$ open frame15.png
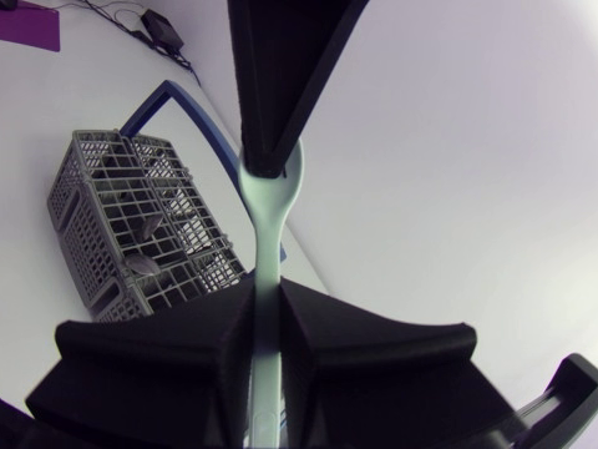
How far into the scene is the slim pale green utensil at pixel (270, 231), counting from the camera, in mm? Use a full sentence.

Along the camera's viewing axis, the slim pale green utensil at pixel (270, 231) is 96 millimeters out.

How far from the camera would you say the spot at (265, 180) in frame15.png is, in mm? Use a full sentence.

In camera coordinates, the spot at (265, 180) in frame15.png has a depth of 99 millimeters.

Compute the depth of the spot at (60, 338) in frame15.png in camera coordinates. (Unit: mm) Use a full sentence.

From the lens, the spot at (60, 338) in frame15.png is about 34 millimeters away.

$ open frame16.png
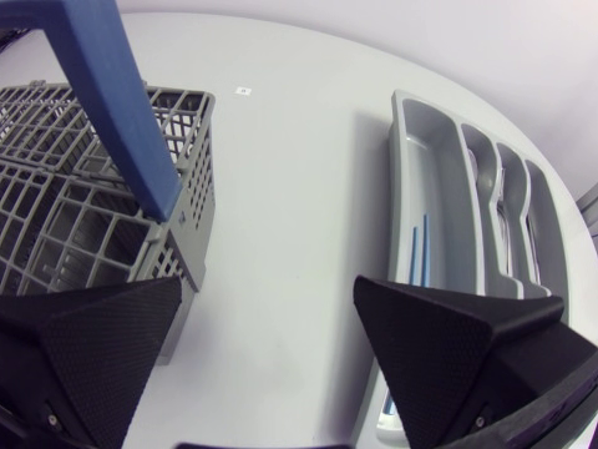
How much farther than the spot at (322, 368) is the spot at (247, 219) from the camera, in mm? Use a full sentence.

Compared with the spot at (322, 368), the spot at (247, 219) is farther from the lens by 48 millimeters.

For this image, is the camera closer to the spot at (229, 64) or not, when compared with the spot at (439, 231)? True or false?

False

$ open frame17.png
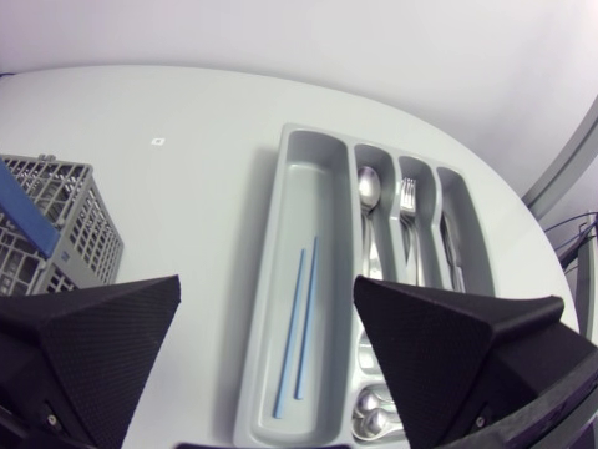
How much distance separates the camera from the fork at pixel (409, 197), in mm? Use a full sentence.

Measured from the camera, the fork at pixel (409, 197) is 382 millimeters away.

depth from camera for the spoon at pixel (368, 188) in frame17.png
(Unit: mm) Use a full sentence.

Judging by eye, the spoon at pixel (368, 188) in frame17.png is 360 millimeters from the camera.

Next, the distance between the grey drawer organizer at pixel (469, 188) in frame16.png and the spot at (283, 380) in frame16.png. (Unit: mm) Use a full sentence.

The real-world distance between the grey drawer organizer at pixel (469, 188) in frame16.png and the spot at (283, 380) in frame16.png is approximately 244 millimeters.

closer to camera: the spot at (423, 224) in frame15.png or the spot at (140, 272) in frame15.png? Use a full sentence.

Of the spot at (423, 224) in frame15.png and the spot at (140, 272) in frame15.png, the lower depth value goes to the spot at (140, 272) in frame15.png.

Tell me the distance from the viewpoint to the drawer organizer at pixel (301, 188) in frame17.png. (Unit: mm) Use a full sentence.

The drawer organizer at pixel (301, 188) in frame17.png sits 365 millimeters from the camera.

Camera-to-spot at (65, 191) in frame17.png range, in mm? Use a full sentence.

From where the picture was taken, the spot at (65, 191) in frame17.png is about 160 millimeters away.

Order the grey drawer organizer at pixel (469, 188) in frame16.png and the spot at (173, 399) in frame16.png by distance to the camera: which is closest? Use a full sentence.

Of the grey drawer organizer at pixel (469, 188) in frame16.png and the spot at (173, 399) in frame16.png, the one in front from the camera's view is the spot at (173, 399) in frame16.png.

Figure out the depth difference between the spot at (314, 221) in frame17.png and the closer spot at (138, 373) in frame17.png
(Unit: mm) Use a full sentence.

The depth of the spot at (314, 221) in frame17.png minus the depth of the spot at (138, 373) in frame17.png comes out to 272 millimeters.

